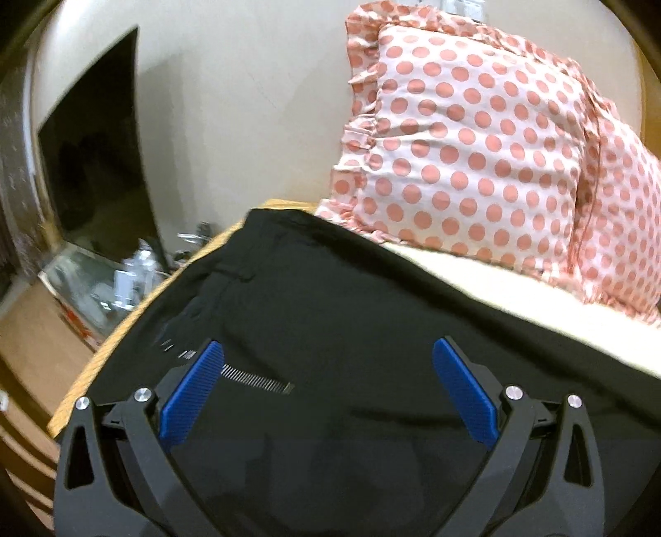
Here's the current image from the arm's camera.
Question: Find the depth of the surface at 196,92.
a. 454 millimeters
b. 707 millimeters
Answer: a

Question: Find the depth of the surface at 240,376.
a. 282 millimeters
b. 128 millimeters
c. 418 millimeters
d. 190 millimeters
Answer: d

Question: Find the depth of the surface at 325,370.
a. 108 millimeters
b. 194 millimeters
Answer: b

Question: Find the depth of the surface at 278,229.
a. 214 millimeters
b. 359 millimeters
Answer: b

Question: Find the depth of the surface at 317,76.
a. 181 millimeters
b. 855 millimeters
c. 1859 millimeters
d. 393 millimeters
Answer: d

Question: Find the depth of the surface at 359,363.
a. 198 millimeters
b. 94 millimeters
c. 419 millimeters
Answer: a

